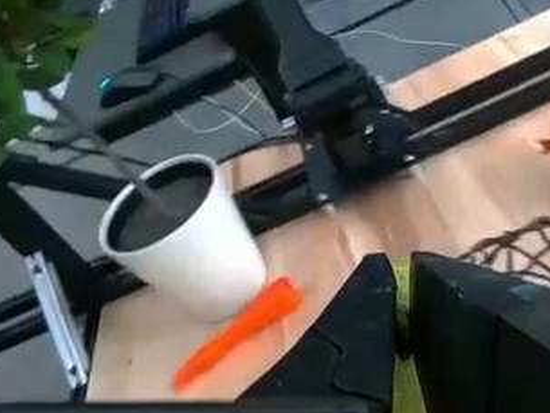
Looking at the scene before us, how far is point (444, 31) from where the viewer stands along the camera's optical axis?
2649 mm

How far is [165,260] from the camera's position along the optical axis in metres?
0.56

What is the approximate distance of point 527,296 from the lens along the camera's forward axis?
0.07m

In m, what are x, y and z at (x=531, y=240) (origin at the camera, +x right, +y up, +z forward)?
(0.234, -0.032, 0.510)

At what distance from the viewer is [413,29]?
2793 millimetres

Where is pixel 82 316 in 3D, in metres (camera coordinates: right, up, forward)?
(-0.230, -0.132, 0.744)

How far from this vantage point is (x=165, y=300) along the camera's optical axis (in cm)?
70.9

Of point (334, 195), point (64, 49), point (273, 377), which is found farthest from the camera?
point (334, 195)

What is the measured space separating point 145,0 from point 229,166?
68.5 cm

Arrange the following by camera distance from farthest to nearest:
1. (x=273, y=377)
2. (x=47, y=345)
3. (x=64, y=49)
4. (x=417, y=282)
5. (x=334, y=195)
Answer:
(x=47, y=345), (x=334, y=195), (x=64, y=49), (x=417, y=282), (x=273, y=377)

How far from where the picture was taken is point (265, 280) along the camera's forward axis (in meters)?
0.64

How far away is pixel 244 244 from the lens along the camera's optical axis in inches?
23.94

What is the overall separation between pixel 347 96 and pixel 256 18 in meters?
0.42

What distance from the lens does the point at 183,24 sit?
1.05m

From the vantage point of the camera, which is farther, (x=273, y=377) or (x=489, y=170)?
(x=489, y=170)

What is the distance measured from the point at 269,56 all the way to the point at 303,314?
1.793 ft

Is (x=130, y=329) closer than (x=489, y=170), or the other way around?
(x=489, y=170)

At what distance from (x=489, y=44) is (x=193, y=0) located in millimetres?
529

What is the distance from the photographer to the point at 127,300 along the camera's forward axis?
74.5cm

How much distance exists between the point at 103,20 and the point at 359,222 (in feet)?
3.40

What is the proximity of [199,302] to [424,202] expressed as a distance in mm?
255

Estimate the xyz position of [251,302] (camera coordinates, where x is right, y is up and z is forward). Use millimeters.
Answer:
(-22, -100, 626)

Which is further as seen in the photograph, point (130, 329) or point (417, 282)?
point (130, 329)
